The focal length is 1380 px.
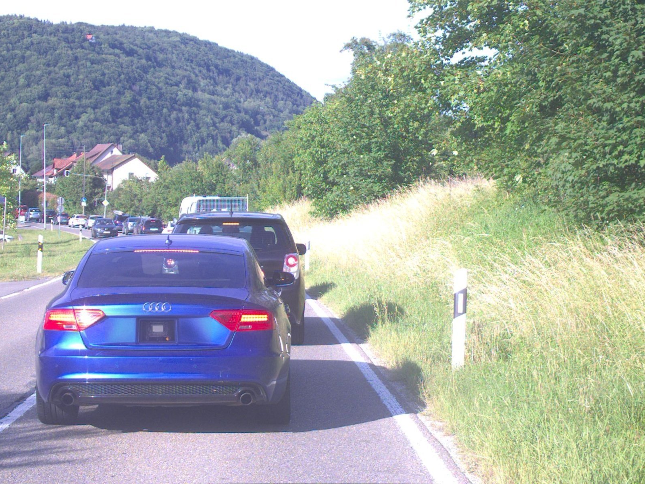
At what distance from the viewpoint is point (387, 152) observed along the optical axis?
60.6 meters

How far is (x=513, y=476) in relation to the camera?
25.3 ft

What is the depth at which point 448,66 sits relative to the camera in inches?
1236

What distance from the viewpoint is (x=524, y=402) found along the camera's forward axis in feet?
34.5

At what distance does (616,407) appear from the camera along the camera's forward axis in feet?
31.2

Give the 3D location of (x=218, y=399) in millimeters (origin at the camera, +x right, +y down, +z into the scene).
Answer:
(-686, 1031, 9070)

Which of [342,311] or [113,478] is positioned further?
[342,311]

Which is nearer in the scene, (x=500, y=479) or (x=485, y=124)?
(x=500, y=479)

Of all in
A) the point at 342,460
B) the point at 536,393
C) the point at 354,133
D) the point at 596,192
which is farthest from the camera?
the point at 354,133

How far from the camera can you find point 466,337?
15793mm

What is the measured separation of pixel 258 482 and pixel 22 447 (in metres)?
1.91

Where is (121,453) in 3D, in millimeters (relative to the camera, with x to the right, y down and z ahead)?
(-1294, 1351, 8882)

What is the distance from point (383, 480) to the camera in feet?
26.6

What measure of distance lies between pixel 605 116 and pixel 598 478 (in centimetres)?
1766

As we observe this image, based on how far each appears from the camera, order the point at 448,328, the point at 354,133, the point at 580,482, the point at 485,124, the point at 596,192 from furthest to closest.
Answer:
the point at 354,133
the point at 485,124
the point at 596,192
the point at 448,328
the point at 580,482

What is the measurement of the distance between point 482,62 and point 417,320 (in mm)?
13518

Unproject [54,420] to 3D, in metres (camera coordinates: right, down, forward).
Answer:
(-1.88, 1.24, 9.68)

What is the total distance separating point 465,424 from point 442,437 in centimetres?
27

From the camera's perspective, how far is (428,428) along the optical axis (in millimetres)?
10240

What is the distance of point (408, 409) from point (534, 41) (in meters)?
16.2

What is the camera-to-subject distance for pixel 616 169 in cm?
2260

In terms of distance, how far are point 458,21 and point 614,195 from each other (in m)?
10.5

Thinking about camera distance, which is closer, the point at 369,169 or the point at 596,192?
the point at 596,192
